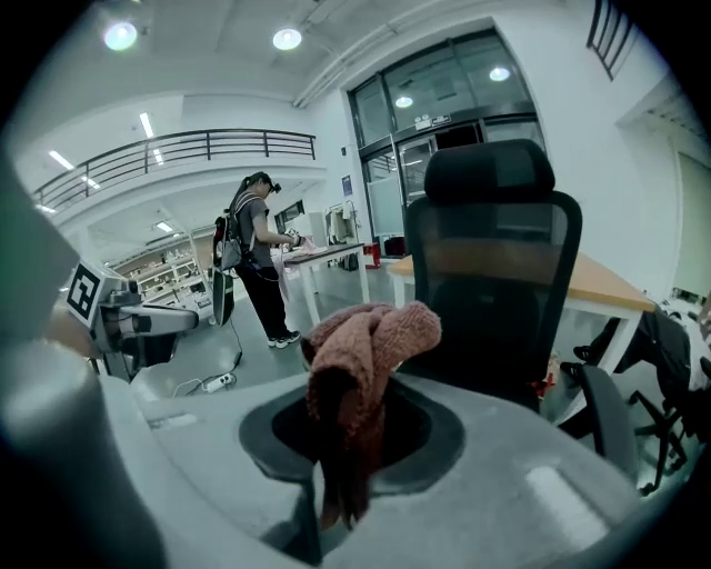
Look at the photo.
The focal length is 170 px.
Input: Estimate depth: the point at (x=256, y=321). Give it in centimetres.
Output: 198.3 cm, roughly.
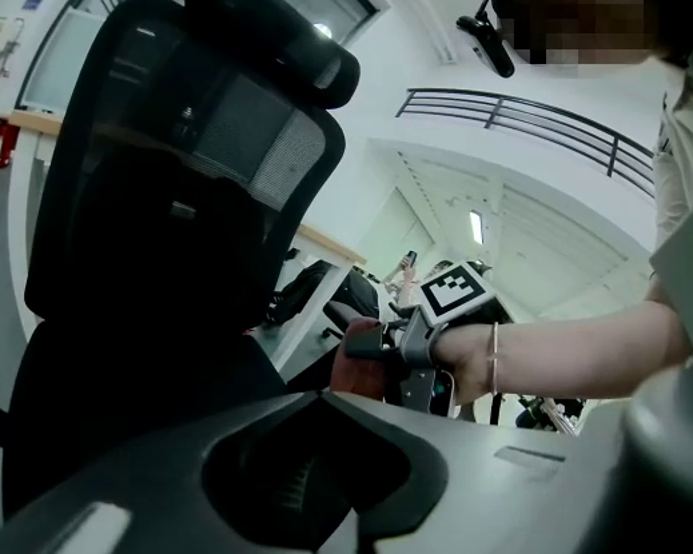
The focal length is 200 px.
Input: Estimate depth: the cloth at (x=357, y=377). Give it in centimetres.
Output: 24.2 cm, roughly.
